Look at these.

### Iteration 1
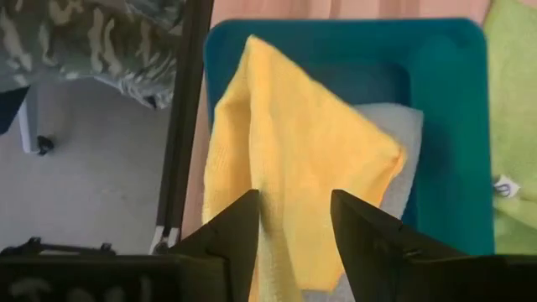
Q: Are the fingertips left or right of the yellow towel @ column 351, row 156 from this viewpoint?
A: left
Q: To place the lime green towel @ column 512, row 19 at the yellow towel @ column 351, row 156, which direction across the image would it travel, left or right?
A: left
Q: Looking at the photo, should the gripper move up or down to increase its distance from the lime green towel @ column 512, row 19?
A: down

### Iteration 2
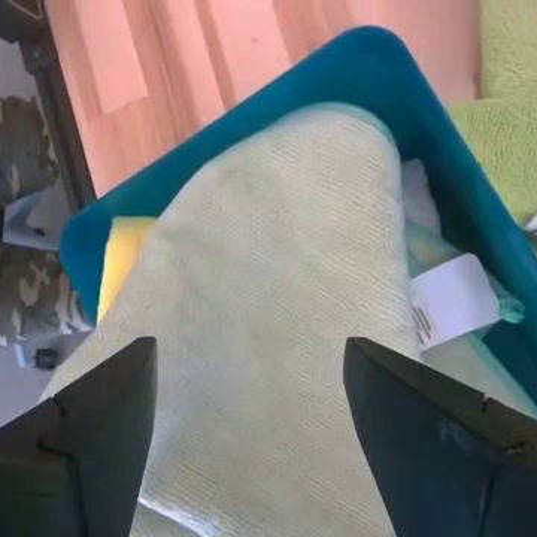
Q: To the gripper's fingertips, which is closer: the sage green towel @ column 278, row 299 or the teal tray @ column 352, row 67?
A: the sage green towel
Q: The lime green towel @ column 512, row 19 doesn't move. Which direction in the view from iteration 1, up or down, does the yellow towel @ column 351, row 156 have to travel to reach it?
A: up
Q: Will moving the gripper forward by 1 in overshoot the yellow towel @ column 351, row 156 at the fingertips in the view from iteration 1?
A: no
